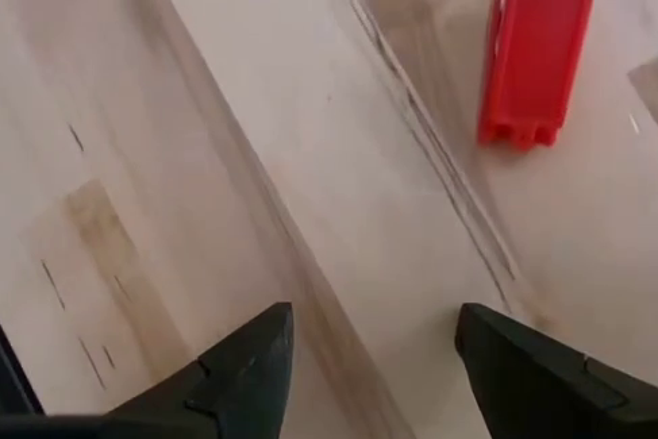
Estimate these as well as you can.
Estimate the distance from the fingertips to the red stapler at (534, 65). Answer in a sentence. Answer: The gap is 2.6 in.
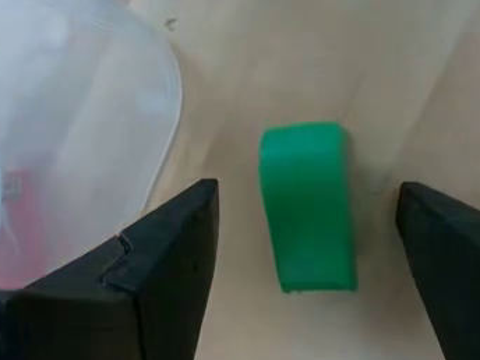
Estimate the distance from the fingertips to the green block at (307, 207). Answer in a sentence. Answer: The gap is 0.8 in.
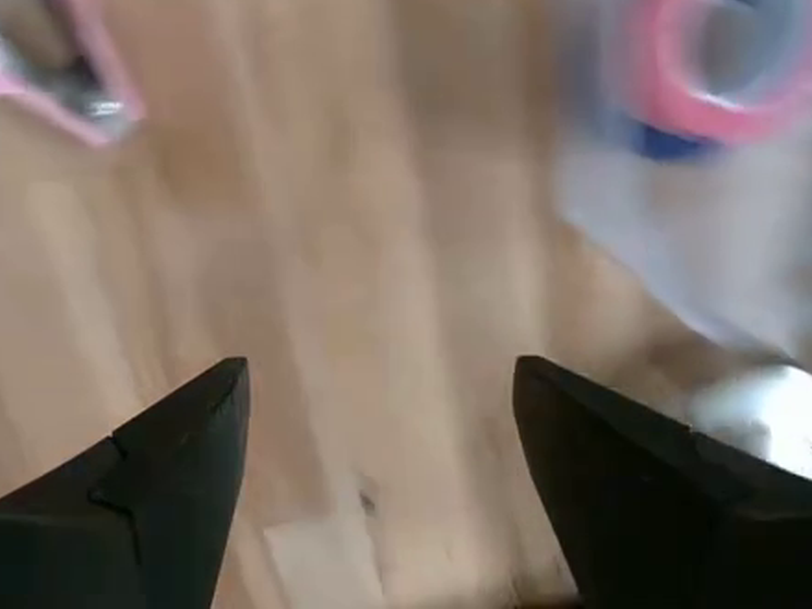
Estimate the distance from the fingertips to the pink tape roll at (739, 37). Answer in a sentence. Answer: The gap is 5.6 in.
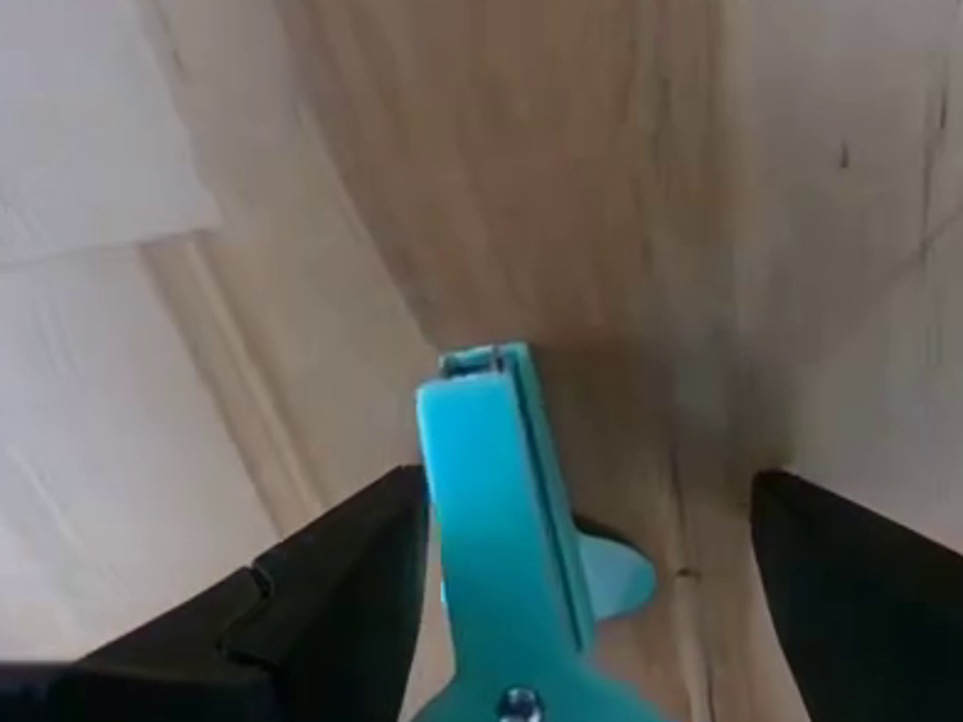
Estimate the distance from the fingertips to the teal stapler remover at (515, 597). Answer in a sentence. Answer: The gap is 1.1 in.
